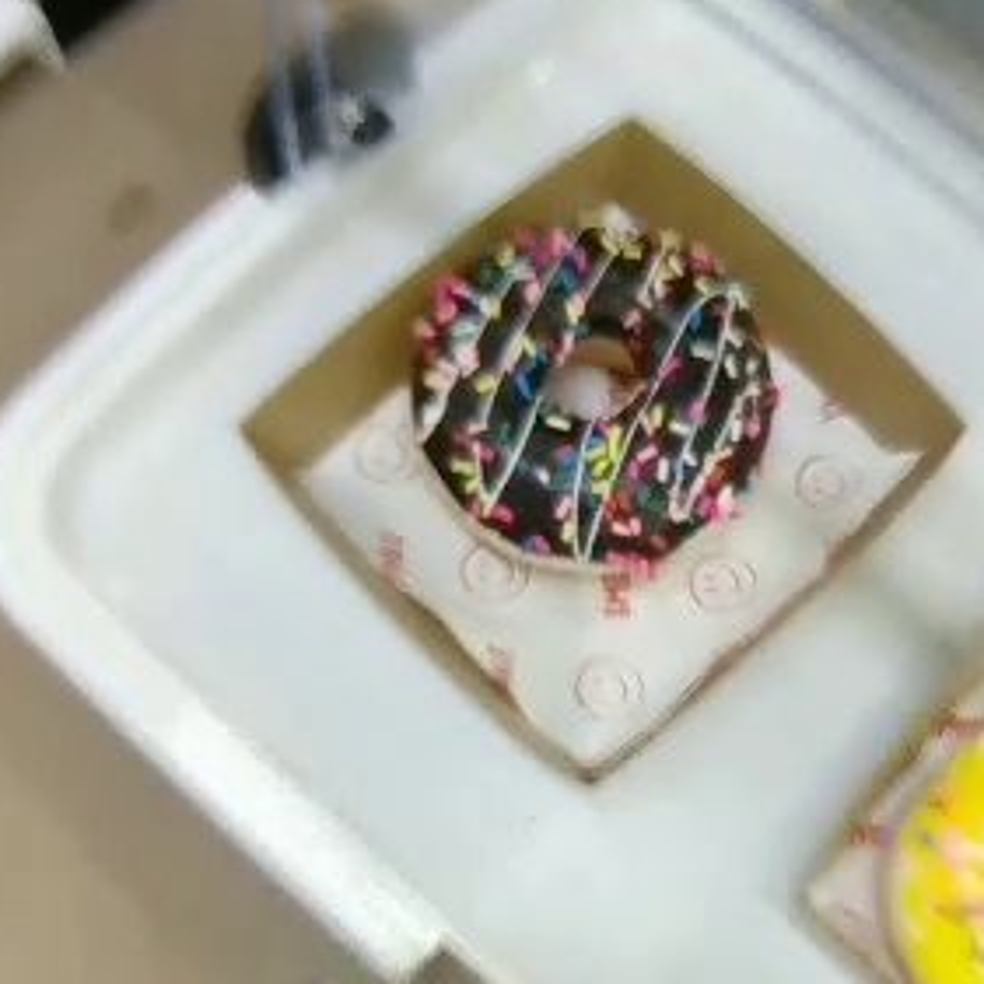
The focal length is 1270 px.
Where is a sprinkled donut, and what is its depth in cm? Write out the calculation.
Location: (572, 488)
Edges: (413, 381), (777, 405)
Apparent size = √((777 − 413)² + (405 − 381)²) = 365 px
True size ≈ 9.1 cm
Depth = focal length × true size ÷ apparent size = 1270 × 9.1 ÷ 365 = 31.7 cm
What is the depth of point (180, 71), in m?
0.355
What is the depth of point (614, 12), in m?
0.368
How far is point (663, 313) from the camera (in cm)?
30.9
